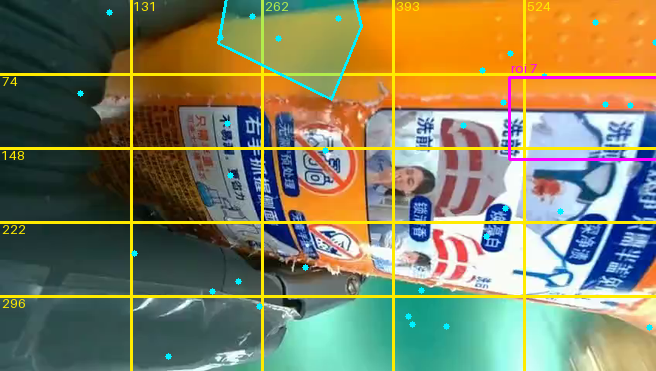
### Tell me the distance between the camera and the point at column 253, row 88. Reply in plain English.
It's 8.1 centimetres away.

